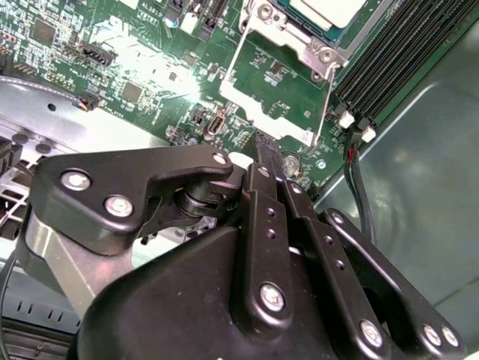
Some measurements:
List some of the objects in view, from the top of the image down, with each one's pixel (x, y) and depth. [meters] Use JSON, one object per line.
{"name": "black memory slot", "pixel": [416, 19], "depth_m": 0.176}
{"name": "black memory slot", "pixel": [430, 22], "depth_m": 0.177}
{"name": "black memory slot", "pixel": [211, 22], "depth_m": 0.168}
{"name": "green motherboard", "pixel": [159, 77], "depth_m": 0.194}
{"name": "black cable", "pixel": [22, 82], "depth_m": 0.198}
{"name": "black cable", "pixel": [19, 166], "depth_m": 0.205}
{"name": "black cable", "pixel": [353, 178], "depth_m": 0.185}

